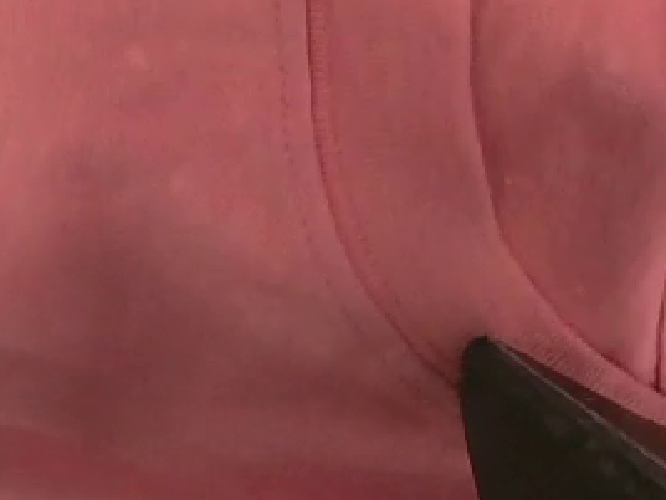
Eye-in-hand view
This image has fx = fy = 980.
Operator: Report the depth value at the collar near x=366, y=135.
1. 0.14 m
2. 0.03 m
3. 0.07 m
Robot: 1. 0.14 m
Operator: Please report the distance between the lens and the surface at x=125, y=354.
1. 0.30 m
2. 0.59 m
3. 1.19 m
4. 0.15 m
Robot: 4. 0.15 m
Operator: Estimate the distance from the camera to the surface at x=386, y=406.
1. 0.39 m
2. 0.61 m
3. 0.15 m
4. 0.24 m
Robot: 3. 0.15 m
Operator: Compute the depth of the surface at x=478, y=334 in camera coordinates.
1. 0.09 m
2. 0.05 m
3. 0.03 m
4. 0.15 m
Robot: 4. 0.15 m
